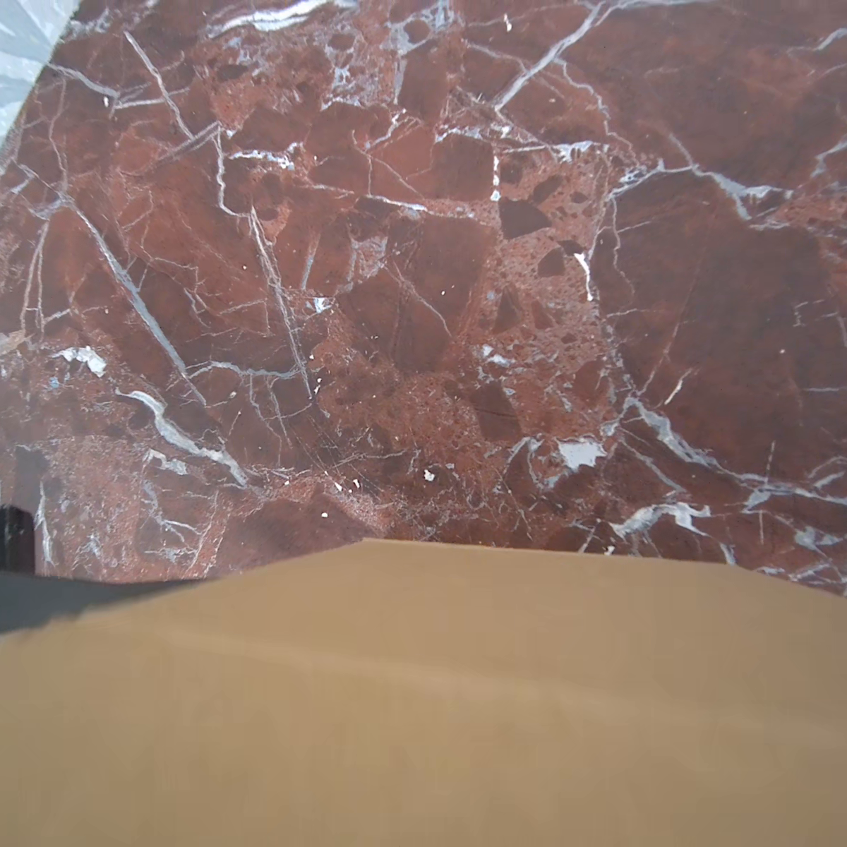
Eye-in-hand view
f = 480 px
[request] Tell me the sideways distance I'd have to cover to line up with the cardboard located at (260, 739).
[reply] I need to move sideways to line up with the cardboard located at (260, 739), and the move is 1.2 centimetres left.
